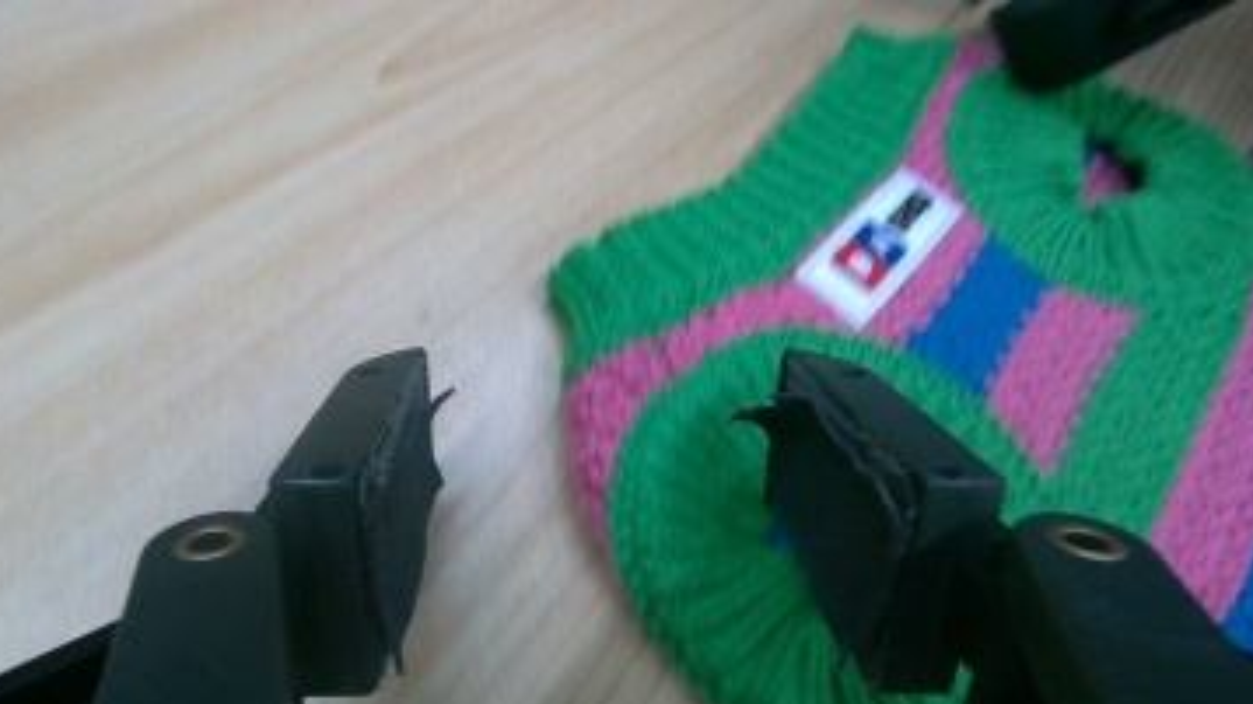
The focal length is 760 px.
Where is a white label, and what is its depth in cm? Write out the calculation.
Location: (887, 236)
Edges: (847, 215), (912, 274)
Apparent size = √((912 - 847)² + (274 - 215)²) = 88 px
Real size ≈ 1.5 cm
Distance from the camera = focal length × real size / apparent size = 760 × 1.5 / 88 = 13.0 cm
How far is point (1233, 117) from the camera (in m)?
0.181
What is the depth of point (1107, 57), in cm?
15.1
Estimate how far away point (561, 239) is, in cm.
13.8
